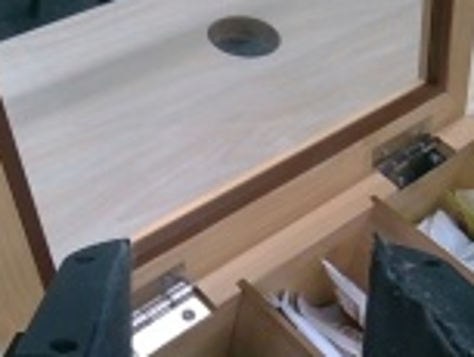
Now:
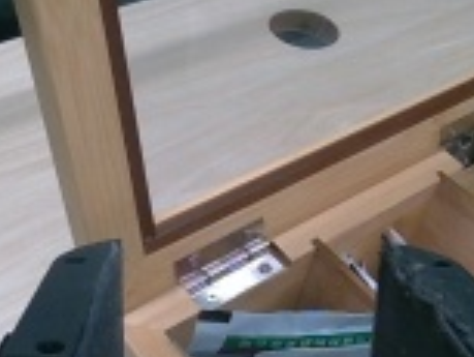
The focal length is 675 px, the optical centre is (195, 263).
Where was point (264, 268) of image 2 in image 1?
[188, 315]
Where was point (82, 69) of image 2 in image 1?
out of view
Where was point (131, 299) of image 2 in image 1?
out of view
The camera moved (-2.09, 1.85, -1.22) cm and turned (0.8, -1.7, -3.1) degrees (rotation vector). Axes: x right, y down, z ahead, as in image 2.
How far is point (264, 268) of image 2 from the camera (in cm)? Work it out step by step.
Same point in image 1: (188, 315)
Lens distortion: small
With the camera's turn undone = (188, 315) rotated by (-0.8, 1.7, 3.1) degrees = (205, 325)
Disparity in x = 205 − 264 = -59 px
Pixels from centre = 205 − 195 = 10 px
Depth = (focal length × move right − pixels from centre × move ahead) / disparity = (675 × (-2.09) − 10 × (-1.22)) / (-59) = (-1410.75 − (-12.2)) / (-59) = -1398.55 / (-59) = 23.7 cm
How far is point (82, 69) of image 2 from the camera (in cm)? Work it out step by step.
Same point in image 1: out of view, so can't triangulate
Depth ≈ 17.3 cm
